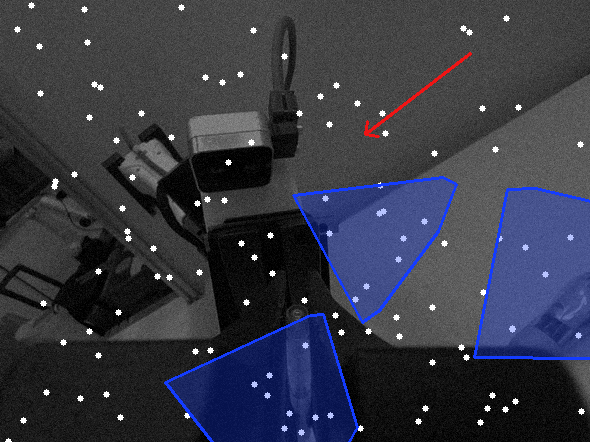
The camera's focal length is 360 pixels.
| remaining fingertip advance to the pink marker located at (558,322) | 3.4 inches |
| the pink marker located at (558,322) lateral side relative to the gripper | Right |
